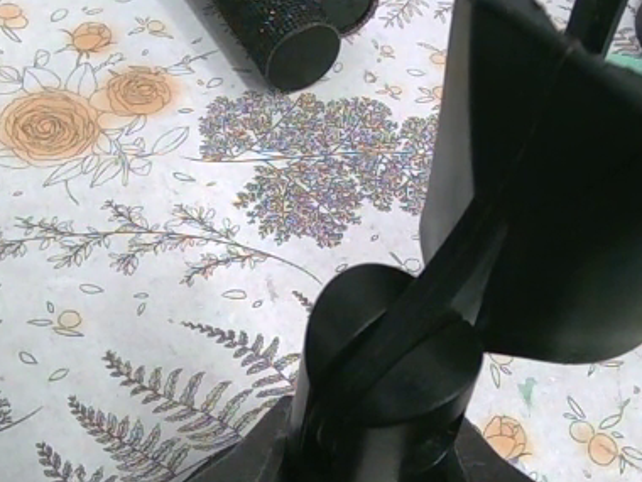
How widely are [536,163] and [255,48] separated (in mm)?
271

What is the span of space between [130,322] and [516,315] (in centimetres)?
20.3

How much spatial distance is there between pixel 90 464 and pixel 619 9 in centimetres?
20.7

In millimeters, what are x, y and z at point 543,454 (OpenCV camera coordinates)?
(81, 78, 254)

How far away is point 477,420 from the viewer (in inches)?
10.17

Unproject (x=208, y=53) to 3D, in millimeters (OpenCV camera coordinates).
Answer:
(-51, -86, 352)

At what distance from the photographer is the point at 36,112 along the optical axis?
0.316m

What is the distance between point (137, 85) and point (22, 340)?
130mm

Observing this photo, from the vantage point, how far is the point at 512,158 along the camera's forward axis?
0.071 meters

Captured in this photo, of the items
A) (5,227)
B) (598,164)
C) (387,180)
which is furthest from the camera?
(387,180)

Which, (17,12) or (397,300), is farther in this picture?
(17,12)

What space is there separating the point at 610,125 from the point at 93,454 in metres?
0.214

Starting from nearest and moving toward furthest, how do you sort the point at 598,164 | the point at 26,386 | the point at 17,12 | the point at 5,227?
1. the point at 598,164
2. the point at 26,386
3. the point at 5,227
4. the point at 17,12

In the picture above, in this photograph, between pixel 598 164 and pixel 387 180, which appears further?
pixel 387 180

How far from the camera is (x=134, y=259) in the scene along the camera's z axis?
281 millimetres

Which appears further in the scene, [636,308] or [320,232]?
[320,232]

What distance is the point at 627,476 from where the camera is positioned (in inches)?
9.92

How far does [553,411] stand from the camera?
0.866 feet

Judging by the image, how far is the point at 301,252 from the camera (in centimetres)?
29.2

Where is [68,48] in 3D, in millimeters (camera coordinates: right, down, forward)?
(-111, -84, 341)

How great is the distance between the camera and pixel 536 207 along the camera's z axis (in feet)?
0.237

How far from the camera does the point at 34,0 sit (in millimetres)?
355
